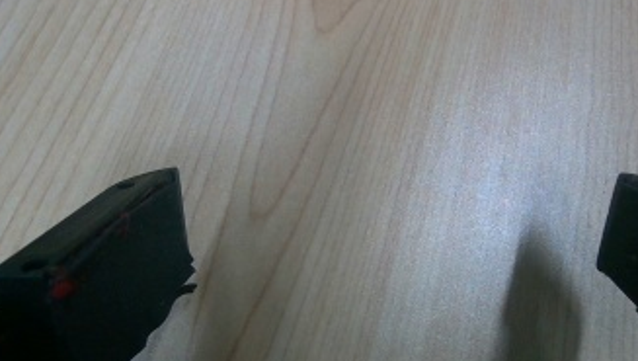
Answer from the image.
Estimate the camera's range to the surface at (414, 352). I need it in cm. about 9.7 cm
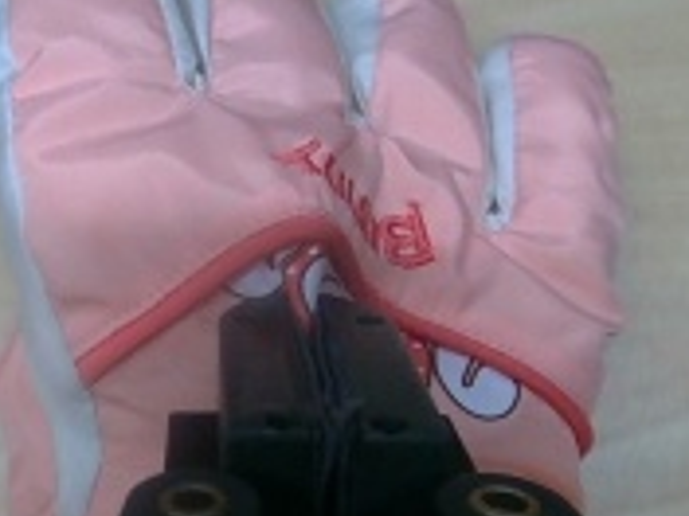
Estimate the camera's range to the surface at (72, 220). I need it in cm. about 10.3 cm
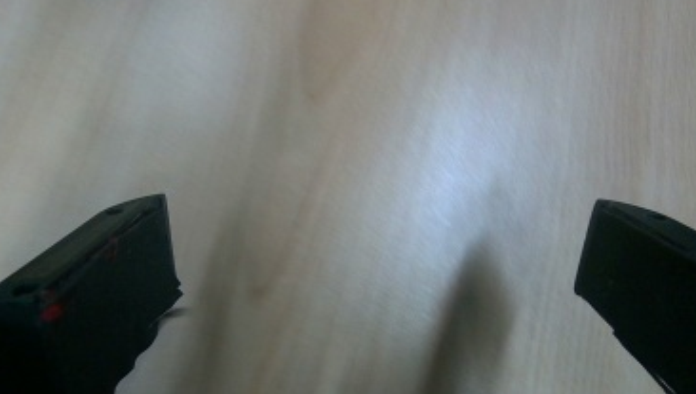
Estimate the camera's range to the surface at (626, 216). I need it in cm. about 7.8 cm
